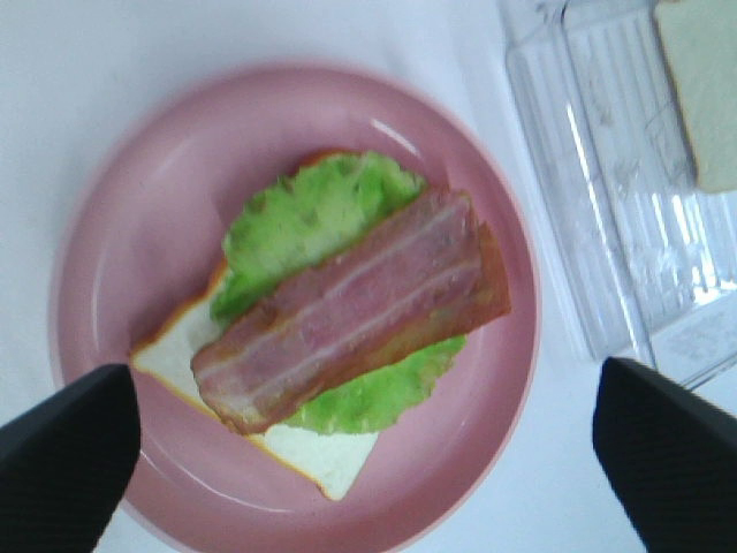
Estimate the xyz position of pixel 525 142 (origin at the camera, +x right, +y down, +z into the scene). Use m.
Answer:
(0.083, -0.057, 0.298)

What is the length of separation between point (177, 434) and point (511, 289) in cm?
16.5

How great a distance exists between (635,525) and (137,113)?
221 mm

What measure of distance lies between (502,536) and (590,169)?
201 mm

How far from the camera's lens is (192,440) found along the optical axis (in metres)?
0.246

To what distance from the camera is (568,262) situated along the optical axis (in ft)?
1.018

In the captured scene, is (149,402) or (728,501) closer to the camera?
(728,501)

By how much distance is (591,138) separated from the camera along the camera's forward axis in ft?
1.019

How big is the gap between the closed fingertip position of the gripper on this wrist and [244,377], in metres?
0.115

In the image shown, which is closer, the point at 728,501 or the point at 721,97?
the point at 728,501

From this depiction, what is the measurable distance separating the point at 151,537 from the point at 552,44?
0.995 ft

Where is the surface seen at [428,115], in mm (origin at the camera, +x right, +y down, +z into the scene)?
(27, -59, 250)

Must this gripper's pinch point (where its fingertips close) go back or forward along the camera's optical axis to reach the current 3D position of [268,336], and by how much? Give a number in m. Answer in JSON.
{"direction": "forward", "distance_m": 0.105}

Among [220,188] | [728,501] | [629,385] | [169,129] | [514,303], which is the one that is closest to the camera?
[728,501]

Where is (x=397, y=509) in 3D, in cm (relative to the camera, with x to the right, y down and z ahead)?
(1.5, 12.0, 26.6)

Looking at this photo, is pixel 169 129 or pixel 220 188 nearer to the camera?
pixel 169 129

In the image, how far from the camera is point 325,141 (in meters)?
0.256

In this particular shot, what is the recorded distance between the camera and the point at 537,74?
11.69 inches

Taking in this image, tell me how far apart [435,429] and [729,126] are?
0.723 feet

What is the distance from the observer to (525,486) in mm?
310

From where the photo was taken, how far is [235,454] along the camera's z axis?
25.2 cm

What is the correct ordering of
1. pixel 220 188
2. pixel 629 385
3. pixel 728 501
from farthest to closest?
pixel 220 188 → pixel 629 385 → pixel 728 501

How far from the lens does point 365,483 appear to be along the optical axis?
26.8cm

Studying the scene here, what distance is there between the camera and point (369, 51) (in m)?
0.267

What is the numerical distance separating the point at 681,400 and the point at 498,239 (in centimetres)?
17.8

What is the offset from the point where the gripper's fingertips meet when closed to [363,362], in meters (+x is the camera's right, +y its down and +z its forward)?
(-0.001, 0.016, 0.121)

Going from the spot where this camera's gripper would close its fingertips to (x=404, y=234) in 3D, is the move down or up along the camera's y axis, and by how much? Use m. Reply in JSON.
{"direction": "up", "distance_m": 0.039}
